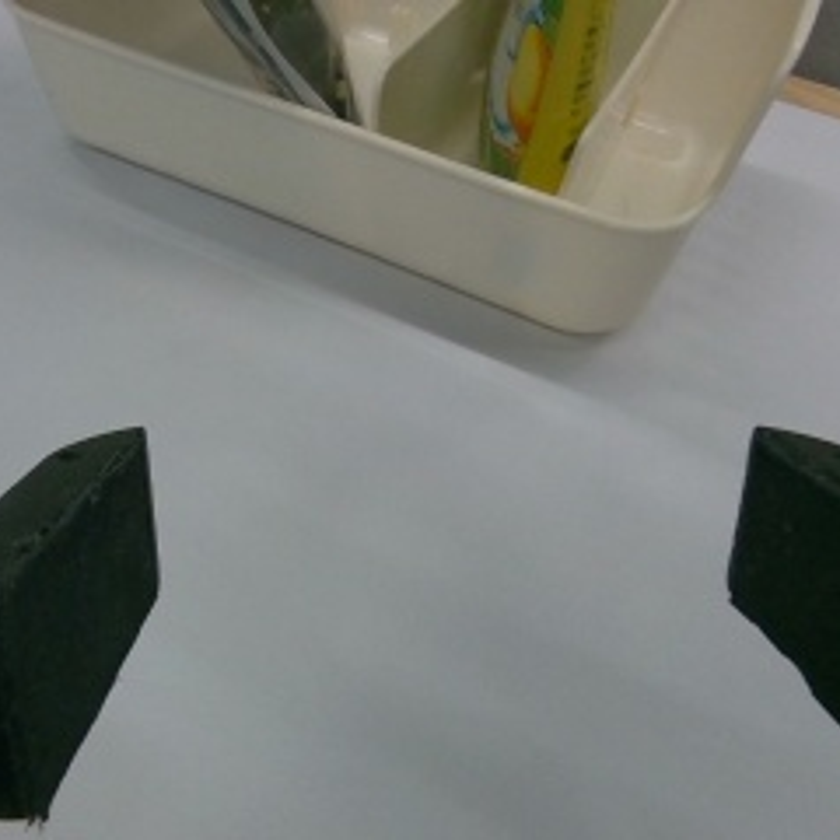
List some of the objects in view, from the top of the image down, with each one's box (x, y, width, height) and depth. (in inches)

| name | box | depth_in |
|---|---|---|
| cream plastic bin | [14, 0, 805, 332] | 8.6 |
| yellow green package | [480, 0, 132, 192] | 7.0 |

